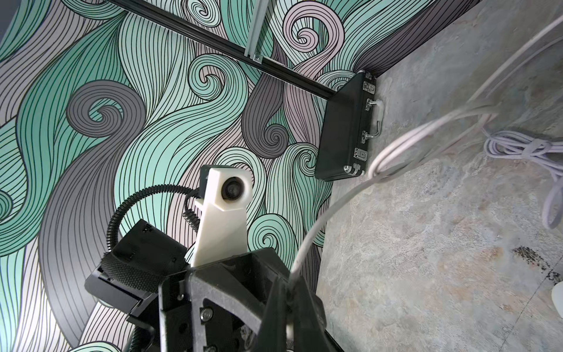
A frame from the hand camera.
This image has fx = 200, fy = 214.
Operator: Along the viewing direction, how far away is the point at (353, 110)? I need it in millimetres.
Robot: 575 millimetres
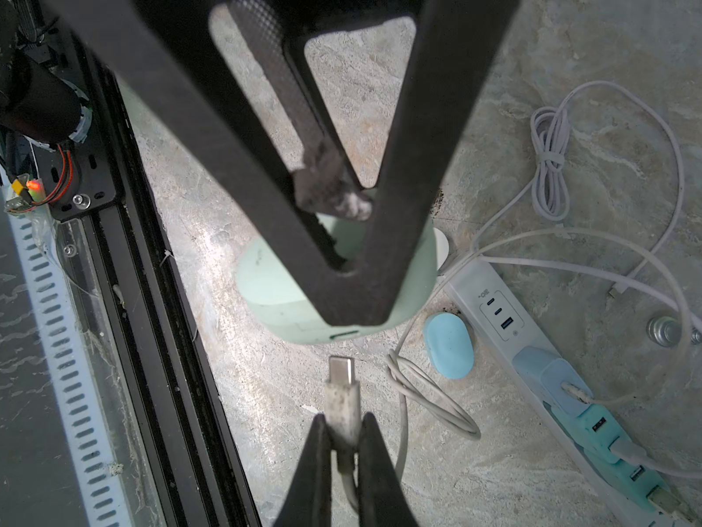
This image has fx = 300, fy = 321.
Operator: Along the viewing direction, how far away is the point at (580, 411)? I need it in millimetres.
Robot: 244 millimetres
